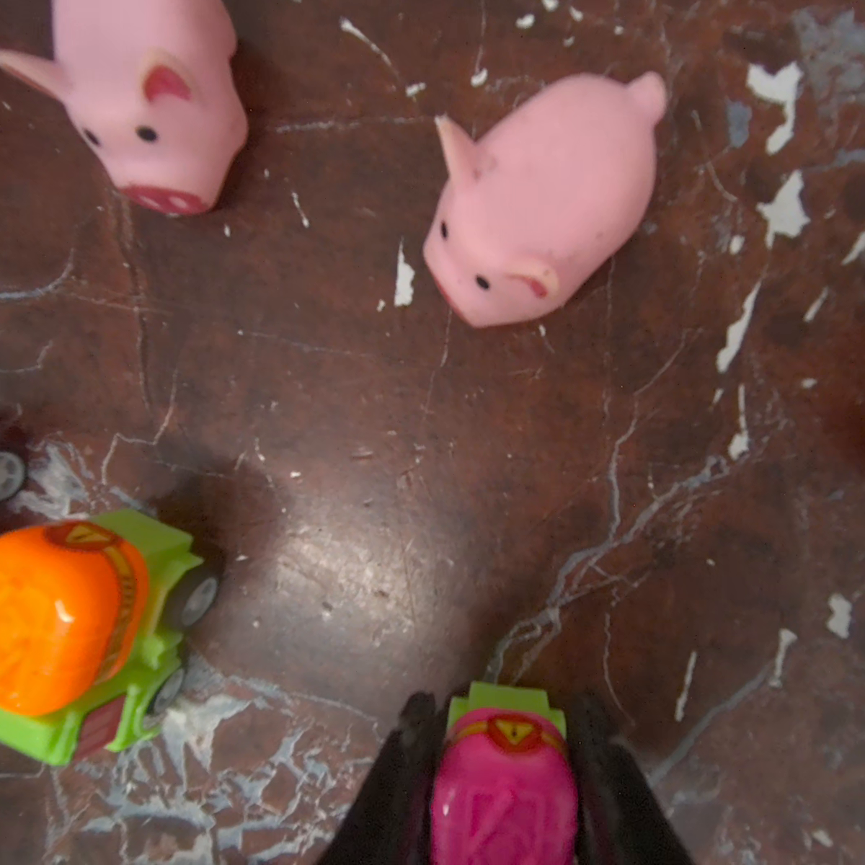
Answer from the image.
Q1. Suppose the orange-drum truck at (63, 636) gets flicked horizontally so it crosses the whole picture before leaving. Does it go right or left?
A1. right

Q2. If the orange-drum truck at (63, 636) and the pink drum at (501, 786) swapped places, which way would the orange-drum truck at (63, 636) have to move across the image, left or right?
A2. right

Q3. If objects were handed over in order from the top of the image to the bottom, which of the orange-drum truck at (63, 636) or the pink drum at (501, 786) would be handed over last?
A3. the pink drum

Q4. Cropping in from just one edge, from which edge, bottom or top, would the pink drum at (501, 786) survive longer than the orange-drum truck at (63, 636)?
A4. top

